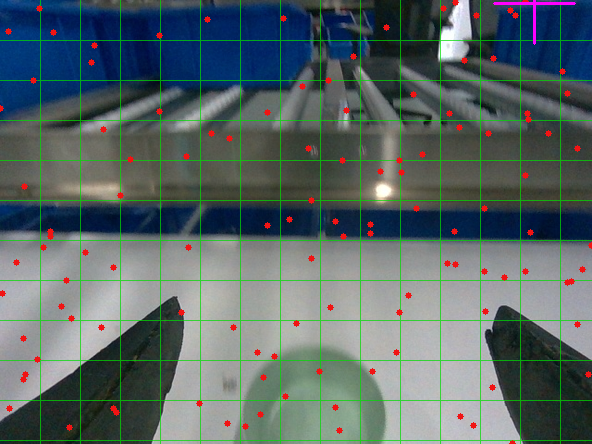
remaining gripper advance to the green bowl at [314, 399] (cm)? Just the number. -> 14.8
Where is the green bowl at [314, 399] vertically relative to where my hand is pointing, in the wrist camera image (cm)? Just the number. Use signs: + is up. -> -24.8
